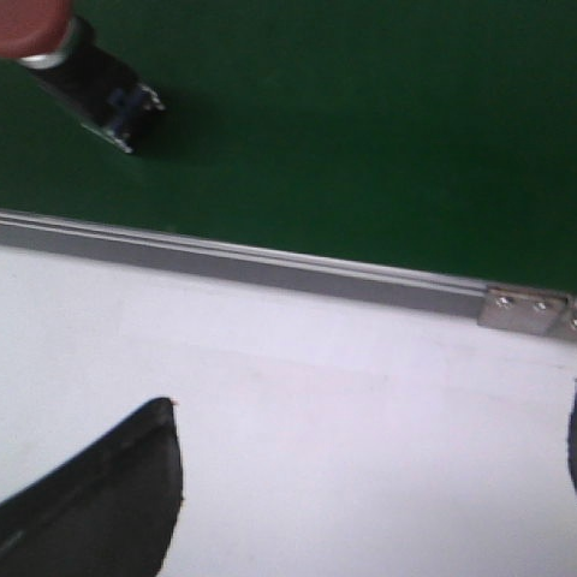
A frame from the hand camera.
Relative to the jaws, the side-to-side position of the red button is five inches to the left.
Ignoring sideways offset, the red button is ahead of the fingertips along the tool axis by five inches.
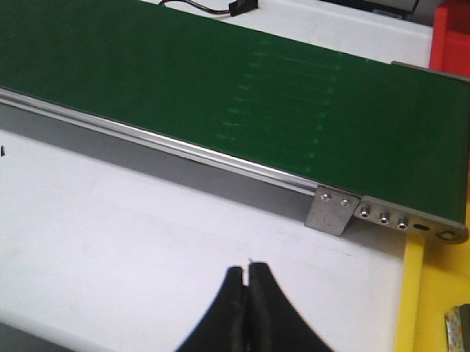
Relative to the jaws, the side-to-side position of the yellow tray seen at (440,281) is six inches to the right.
Ignoring sideways offset, the yellow tray is ahead of the fingertips along the tool axis by eight inches.
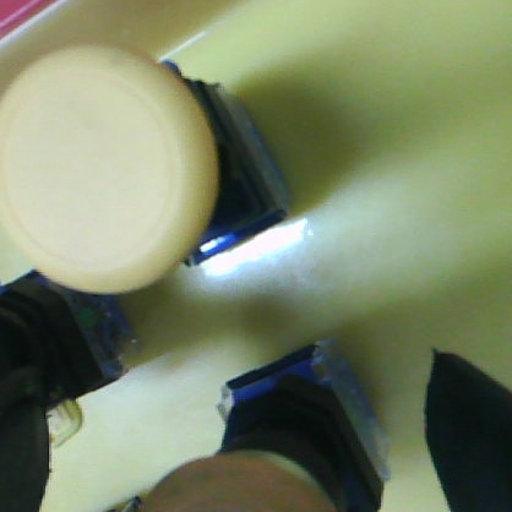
Relative to the jaws, the side-to-side position of the glossy yellow plastic tray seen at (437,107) is two inches to the right.
Ignoring sideways offset, the glossy yellow plastic tray is ahead of the fingertips along the tool axis by two inches.
